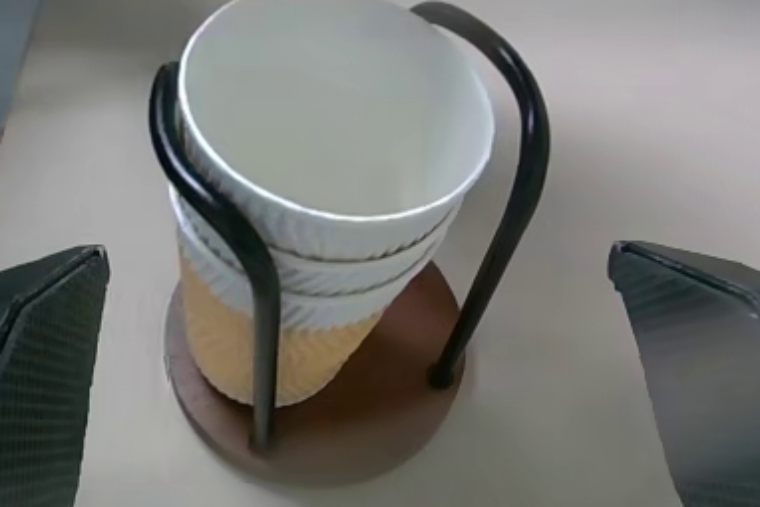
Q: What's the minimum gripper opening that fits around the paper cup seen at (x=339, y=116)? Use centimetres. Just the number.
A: 6.7
